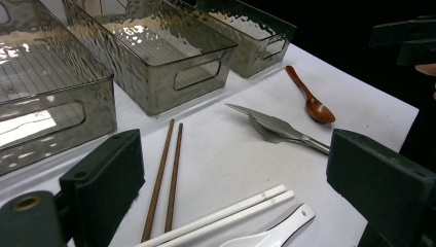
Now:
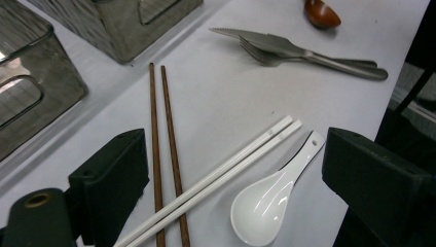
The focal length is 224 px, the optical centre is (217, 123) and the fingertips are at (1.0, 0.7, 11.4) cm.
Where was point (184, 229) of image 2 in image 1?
out of view
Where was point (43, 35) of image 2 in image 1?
[105, 78]
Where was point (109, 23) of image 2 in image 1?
[151, 83]
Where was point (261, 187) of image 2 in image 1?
[244, 243]
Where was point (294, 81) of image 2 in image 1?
[291, 158]
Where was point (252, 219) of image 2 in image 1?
out of view
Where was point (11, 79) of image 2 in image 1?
[71, 101]
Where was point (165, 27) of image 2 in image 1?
[190, 96]
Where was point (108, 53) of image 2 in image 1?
[141, 105]
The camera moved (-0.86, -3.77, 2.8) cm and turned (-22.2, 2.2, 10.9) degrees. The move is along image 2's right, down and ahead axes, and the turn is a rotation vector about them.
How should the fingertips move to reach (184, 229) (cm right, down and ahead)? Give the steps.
Same point in image 1: out of view, so can't triangulate
Depth by eye ≈ 17.9 cm
Right of the camera = (x − centre x) × depth ÷ focal length = (184 − 217) × 17.9 ÷ 224 = -2.6 cm
Down from the camera = (y − centre y) × depth ÷ focal length = (229 − 123) × 17.9 ÷ 224 = 8.5 cm
From the fingertips = (right, down, depth) − fingertips = (-2.6, 8.5, 17.9) − (1.0, 0.7, 11.4) = (-3.6, 7.8, 6.5) cm
If I closed now, would that point be between the fingertips? no
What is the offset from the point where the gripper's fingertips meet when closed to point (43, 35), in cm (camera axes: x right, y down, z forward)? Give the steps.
Same point in image 1: (105, 78)
Lens distortion: small
Corrected for the turn = (105, 78) rotated by (22.2, -2.2, -10.9) degrees = (59, 2)
Disparity in y = 2 − 35 = -33 px
Pixels from centre = 2 − 123 = -121 px
Depth = (focal length × move down − pixels from centre × move ahead) ÷ disparity = (224 × (-3.77) − (-121) × 2.8) ÷ (-33) = (-844.48 − (-338.8)) ÷ (-33) = -505.68 ÷ (-33) = 15.3 cm
Right of the camera ≈ -12.1 cm
Down from the camera ≈ -6.1 cm
From the fingertips = (right, down, depth) − fingertips = (-12.1, -6.1, 15.3) − (1.0, 0.7, 11.4) = (-13.1, -6.8, 3.9) cm
If I closed now, would that point be between the fingertips? no
